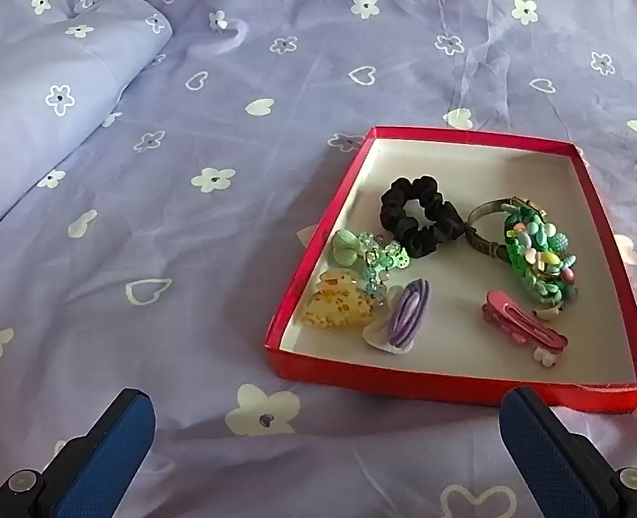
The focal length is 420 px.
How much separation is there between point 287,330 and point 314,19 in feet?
1.759

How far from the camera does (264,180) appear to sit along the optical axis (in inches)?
15.75

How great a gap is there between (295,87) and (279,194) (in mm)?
229

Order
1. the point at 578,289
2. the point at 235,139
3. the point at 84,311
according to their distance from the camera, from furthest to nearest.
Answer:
the point at 235,139, the point at 84,311, the point at 578,289

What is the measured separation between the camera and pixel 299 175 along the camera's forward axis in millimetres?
398

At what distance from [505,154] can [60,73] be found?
560mm

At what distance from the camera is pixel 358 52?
1.812 ft

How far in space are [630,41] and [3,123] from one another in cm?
89.4

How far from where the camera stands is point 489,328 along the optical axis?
0.242 metres

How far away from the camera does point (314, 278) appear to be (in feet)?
0.937

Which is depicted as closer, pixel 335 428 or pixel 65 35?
pixel 335 428

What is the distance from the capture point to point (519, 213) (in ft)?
0.922

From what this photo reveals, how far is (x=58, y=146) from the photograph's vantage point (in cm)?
46.0

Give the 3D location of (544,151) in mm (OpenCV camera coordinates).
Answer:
(229, -111, 375)

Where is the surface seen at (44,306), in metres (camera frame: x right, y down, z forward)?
(-0.229, 0.038, 0.296)

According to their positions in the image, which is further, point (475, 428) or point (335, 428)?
point (335, 428)

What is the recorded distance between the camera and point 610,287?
235 mm

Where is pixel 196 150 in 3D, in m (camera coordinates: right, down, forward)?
(-0.139, -0.124, 0.455)

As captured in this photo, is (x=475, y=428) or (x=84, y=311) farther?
(x=84, y=311)

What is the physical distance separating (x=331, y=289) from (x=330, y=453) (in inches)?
4.02

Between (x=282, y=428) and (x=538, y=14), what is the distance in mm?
645

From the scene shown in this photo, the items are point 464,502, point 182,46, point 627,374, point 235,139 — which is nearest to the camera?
point 464,502

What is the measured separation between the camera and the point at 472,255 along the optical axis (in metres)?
0.296
